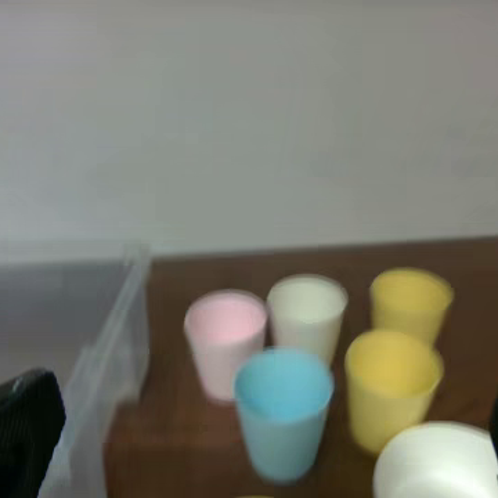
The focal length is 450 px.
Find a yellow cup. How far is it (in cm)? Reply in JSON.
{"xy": [392, 364], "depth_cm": 40.6}
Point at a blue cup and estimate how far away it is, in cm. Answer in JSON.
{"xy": [284, 378], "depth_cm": 39.3}
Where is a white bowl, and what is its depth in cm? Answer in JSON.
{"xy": [437, 462], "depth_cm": 36.2}
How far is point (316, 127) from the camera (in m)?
0.620
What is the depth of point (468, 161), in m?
0.671
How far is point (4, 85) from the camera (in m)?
0.545
